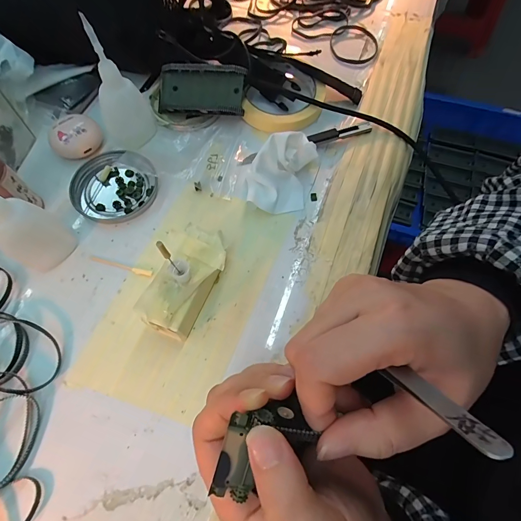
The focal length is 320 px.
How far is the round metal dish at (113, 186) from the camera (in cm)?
31.0
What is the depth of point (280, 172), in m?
0.285
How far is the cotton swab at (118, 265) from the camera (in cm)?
27.9
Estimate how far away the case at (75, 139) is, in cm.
32.1
